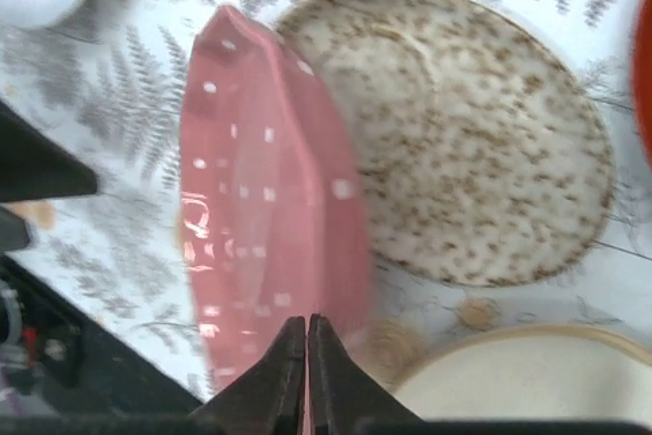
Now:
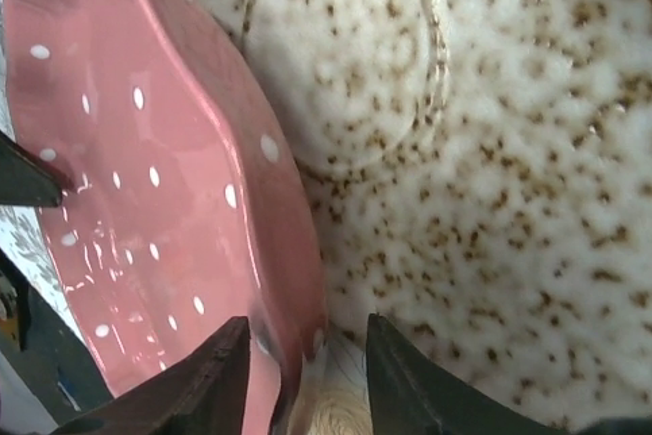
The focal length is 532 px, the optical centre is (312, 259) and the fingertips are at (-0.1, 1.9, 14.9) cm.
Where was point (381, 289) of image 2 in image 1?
[417, 231]
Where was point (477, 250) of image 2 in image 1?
[471, 187]
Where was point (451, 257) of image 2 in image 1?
[457, 196]
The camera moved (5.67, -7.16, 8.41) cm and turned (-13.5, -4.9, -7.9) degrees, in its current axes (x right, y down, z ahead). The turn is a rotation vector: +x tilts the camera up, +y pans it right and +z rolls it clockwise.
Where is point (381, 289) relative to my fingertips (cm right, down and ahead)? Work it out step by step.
In image 1: (417, 231)
Lens distortion: small
Without the rotation = (417, 231) rotated by (13.5, 4.9, 7.9) degrees = (482, 119)
Shift in y = 119 - 289 = -170 px
Pixels from centre = 119 - 259 = -140 px
Depth = (focal length × move down - pixels from centre × move ahead) / shift = (532 × (-7.16) - (-140) × 8.41) / (-170) = (-3809.12 - (-1177.4)) / (-170) = -2631.72 / (-170) = 15.5 cm
Right of the camera = (x - centre x) × depth / focal length = (381 - 312) × 15.5 / 532 = 2.0 cm
Down from the camera = (y - centre y) × depth / focal length = (289 - 259) × 15.5 / 532 = 0.9 cm
Offset = (right, down, depth) - fingertips = (2.0, 0.9, 15.5) - (-0.1, 1.9, 14.9) = (2.1, -1.0, 0.6) cm
Between the fingers? maybe
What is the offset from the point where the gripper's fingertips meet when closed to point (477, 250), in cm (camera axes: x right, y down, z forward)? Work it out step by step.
In image 1: (471, 187)
Lens distortion: small
Without the rotation = (471, 187) rotated by (13.5, 4.9, 7.9) degrees = (552, 77)
Shift in y = 77 - 250 = -173 px
Pixels from centre = 77 - 259 = -182 px
Depth = (focal length × move down - pixels from centre × move ahead) / shift = (532 × (-7.16) - (-182) × 8.41) / (-173) = (-3809.12 - (-1530.62)) / (-173) = -2278.5 / (-173) = 13.2 cm
Right of the camera = (x - centre x) × depth / focal length = (477 - 312) × 13.2 / 532 = 4.1 cm
Down from the camera = (y - centre y) × depth / focal length = (250 - 259) × 13.2 / 532 = -0.2 cm
Offset = (right, down, depth) - fingertips = (4.1, -0.2, 13.2) - (-0.1, 1.9, 14.9) = (4.2, -2.1, -1.7) cm
Between the fingers? no
